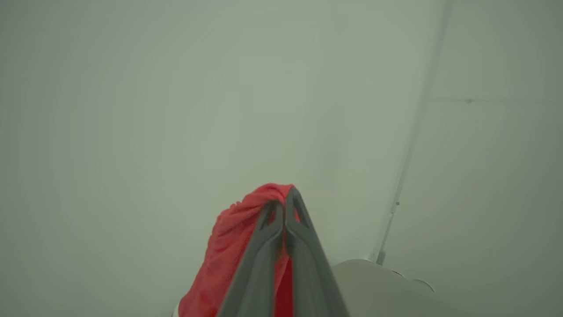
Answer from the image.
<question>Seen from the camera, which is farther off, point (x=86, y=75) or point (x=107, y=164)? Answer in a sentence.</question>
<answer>It's point (x=107, y=164).</answer>
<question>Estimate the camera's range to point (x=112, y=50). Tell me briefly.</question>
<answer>Somewhere near 312mm.</answer>
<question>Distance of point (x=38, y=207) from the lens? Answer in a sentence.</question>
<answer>I'd estimate 313mm.</answer>
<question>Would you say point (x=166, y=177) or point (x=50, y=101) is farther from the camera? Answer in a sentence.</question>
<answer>Point (x=166, y=177) is further away.</answer>
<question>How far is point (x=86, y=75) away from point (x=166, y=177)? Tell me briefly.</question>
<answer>Around 196mm, point to point.</answer>
